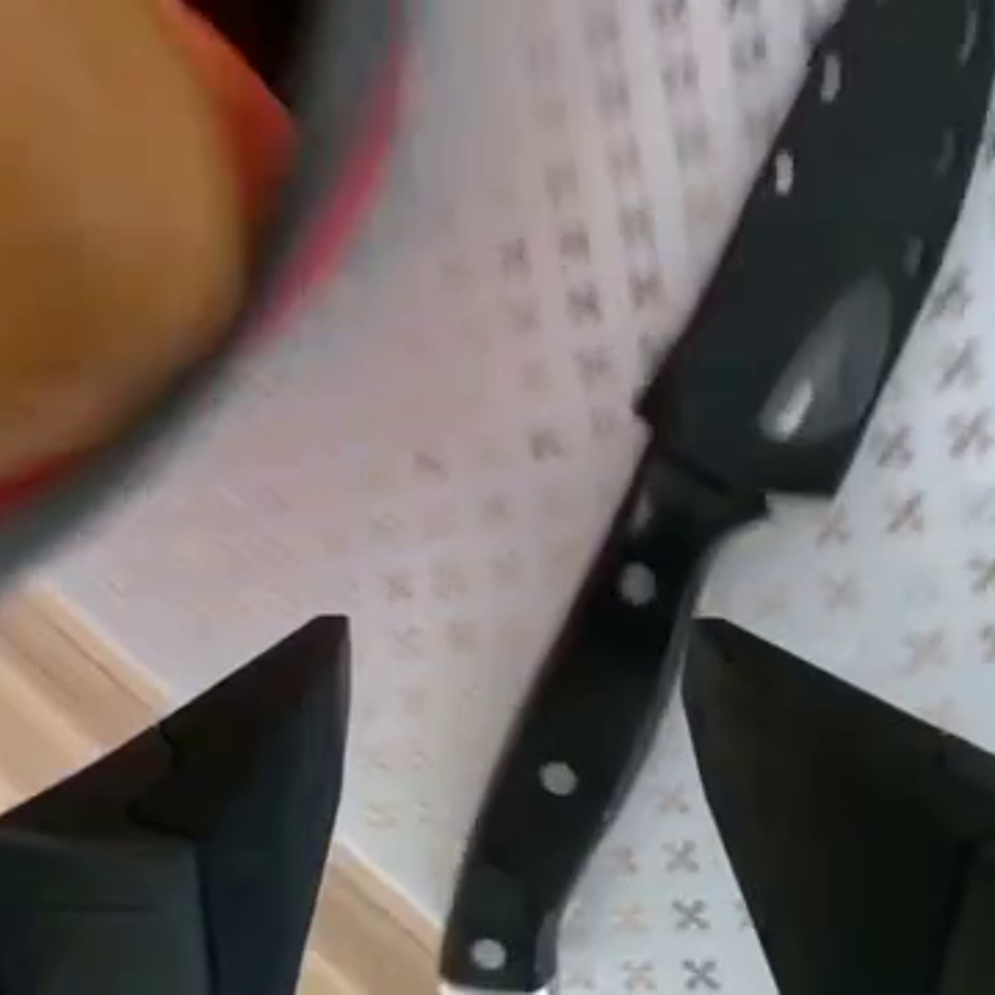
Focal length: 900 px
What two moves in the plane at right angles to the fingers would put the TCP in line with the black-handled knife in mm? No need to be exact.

41 to the right / 22 up

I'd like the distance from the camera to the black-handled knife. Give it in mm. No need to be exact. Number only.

141

